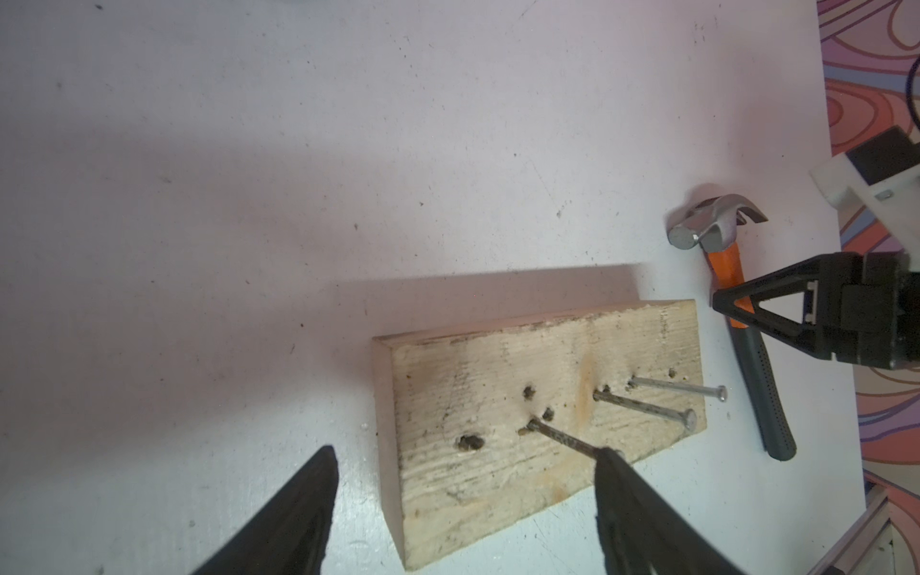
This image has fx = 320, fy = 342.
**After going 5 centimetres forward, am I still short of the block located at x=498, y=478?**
no

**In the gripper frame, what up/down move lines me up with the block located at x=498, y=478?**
43 millimetres down

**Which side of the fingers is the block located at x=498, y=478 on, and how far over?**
15 millimetres to the right

